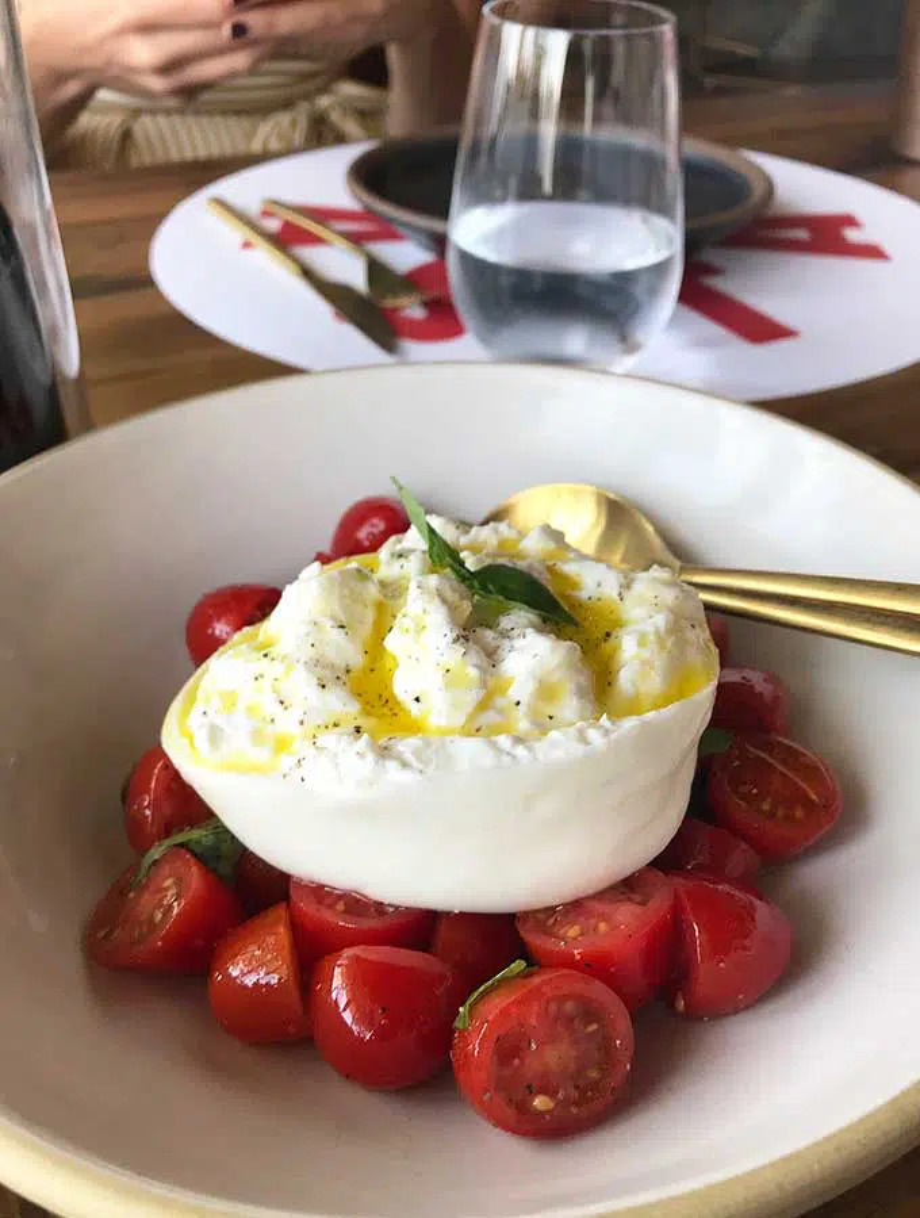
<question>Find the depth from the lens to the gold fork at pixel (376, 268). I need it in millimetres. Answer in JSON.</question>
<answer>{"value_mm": 922}</answer>
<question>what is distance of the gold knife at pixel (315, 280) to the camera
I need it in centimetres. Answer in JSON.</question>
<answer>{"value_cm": 91.0}</answer>
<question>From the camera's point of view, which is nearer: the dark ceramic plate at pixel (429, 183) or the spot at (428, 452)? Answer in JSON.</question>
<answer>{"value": "spot at (428, 452)"}</answer>
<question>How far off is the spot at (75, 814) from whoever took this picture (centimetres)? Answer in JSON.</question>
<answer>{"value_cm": 65.4}</answer>
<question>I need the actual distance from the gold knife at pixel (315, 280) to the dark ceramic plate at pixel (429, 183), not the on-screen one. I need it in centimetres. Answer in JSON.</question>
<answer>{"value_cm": 11.0}</answer>
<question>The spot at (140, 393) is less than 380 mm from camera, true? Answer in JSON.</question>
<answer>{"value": false}</answer>
